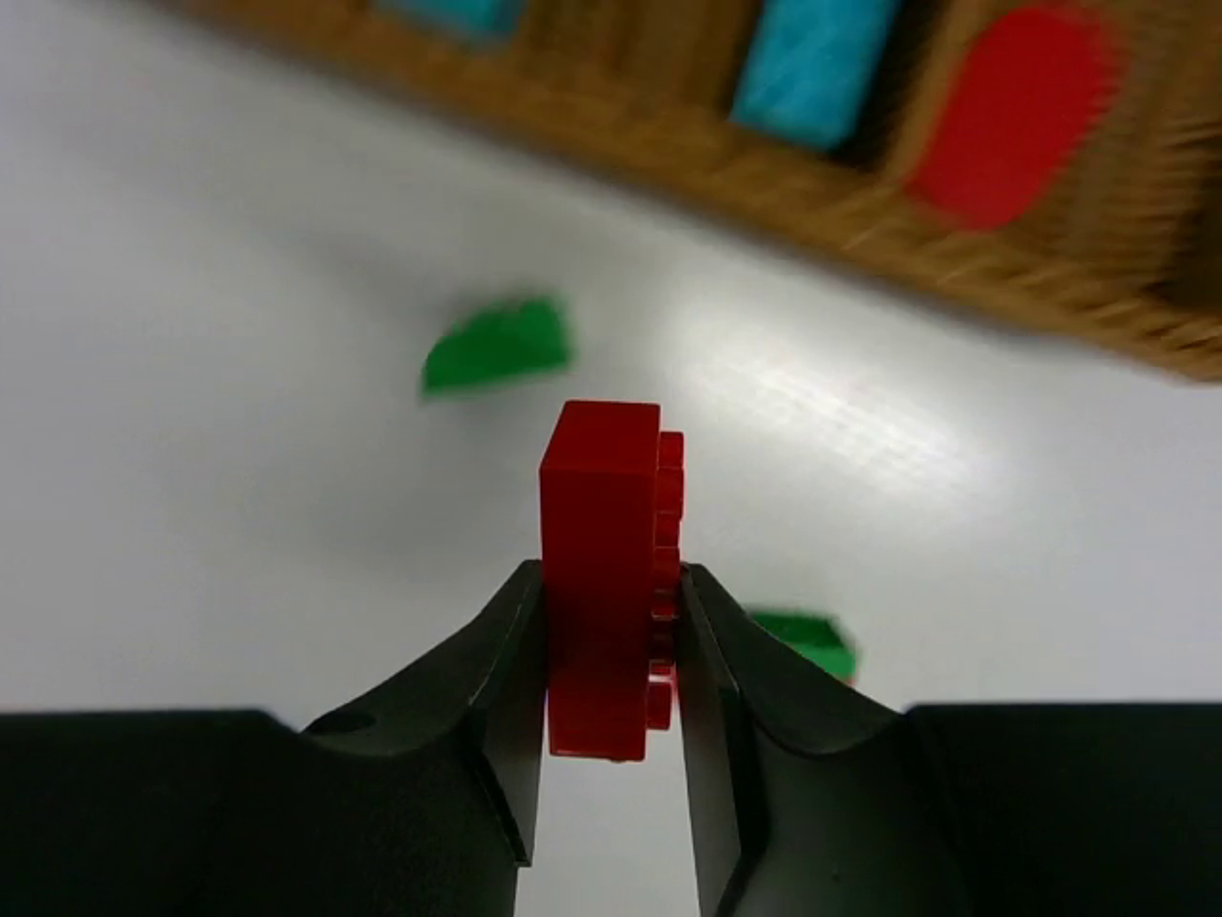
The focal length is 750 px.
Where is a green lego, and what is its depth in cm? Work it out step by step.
Position in the image: (510, 339)
Opposite edges: (427, 357), (565, 326)
Size in pixels = sqrt((565 - 427)^2 + (357 - 326)^2) = 141 px
True size: about 3.9 cm
Depth = focal length * true size / size in pixels = 750 * 3.9 / 141 = 20.7 cm
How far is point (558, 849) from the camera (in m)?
0.274
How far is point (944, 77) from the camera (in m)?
0.190
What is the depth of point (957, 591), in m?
0.265
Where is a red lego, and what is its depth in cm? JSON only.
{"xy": [613, 469], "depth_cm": 12.0}
